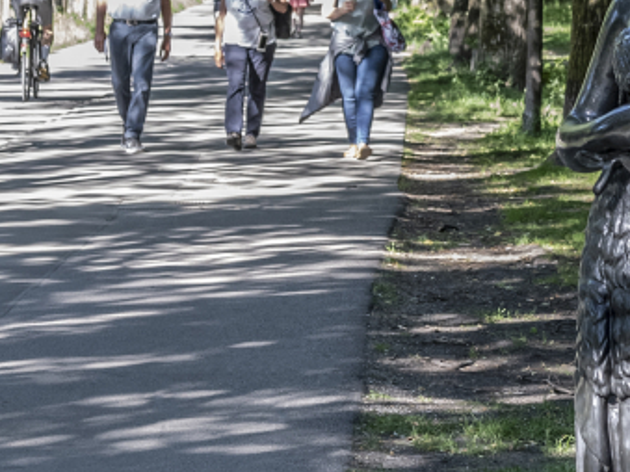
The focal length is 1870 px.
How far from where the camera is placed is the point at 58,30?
123ft

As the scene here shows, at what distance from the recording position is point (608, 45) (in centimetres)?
391

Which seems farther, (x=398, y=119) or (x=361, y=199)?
(x=398, y=119)

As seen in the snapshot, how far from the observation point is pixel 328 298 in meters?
10.6

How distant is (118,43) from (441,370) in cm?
906

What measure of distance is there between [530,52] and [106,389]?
448 inches

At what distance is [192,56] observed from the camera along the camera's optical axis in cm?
3233

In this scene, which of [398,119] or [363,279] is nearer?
[363,279]

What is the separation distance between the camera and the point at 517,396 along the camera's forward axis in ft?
27.3

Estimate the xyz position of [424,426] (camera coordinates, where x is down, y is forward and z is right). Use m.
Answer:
(0.79, 7.67, 0.45)

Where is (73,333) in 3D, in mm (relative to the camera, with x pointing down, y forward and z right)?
(494, 9444, -1222)

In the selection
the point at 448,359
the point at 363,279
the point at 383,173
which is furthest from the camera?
the point at 383,173

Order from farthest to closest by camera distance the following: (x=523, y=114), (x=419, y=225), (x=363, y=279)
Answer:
(x=523, y=114), (x=419, y=225), (x=363, y=279)

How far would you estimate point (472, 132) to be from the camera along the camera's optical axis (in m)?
20.7

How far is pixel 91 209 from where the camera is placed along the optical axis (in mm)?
13971

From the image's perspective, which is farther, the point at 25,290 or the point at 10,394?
the point at 25,290

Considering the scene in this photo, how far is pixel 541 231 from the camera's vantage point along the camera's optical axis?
1332 cm

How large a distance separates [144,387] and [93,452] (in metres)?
1.13

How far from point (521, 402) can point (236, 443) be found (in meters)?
1.49

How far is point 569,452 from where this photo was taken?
713 cm

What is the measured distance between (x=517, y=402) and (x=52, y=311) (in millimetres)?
2928

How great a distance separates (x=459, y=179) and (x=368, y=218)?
3.11 meters

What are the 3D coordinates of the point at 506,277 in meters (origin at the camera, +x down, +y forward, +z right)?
(0.26, 11.64, 1.19)
